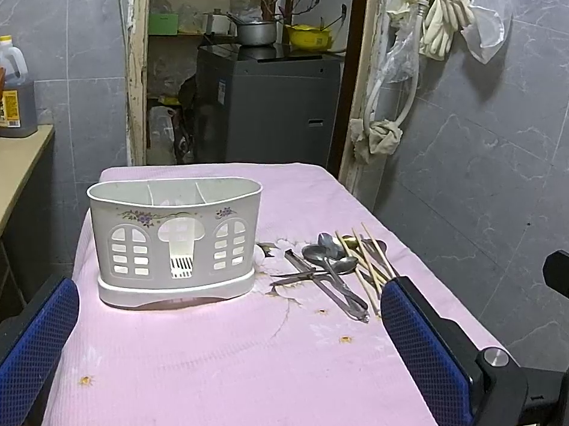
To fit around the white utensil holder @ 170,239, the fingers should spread 6.9 inches.
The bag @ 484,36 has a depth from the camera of 26.5 inches.
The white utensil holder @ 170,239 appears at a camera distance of 14.6 inches.
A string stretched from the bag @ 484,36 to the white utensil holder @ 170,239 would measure 32.4 inches.
